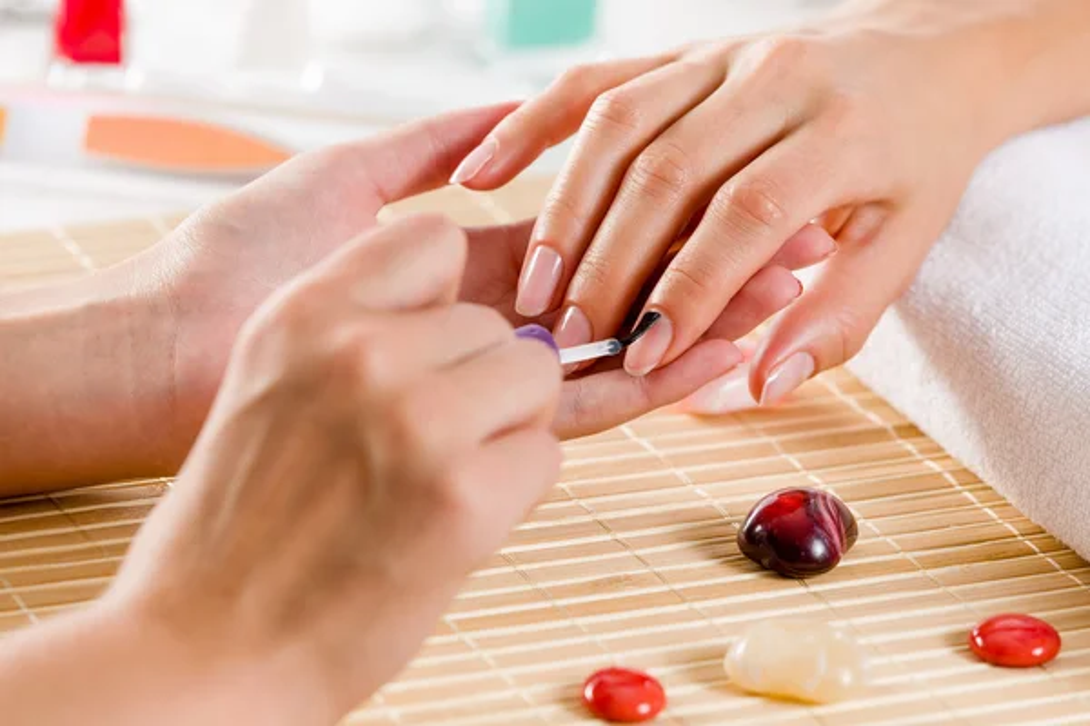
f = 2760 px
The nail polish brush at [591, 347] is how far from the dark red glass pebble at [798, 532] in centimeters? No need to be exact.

8

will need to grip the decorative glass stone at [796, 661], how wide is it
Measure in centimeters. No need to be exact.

2

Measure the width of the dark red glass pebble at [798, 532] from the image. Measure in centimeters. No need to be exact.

2

